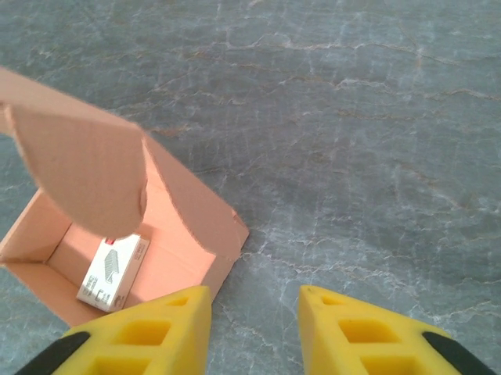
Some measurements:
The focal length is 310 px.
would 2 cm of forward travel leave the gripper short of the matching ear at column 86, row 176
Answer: No.
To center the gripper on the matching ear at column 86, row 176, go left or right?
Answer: left
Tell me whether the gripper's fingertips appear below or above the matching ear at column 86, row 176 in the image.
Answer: Below.
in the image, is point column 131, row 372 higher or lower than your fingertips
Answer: Lower.
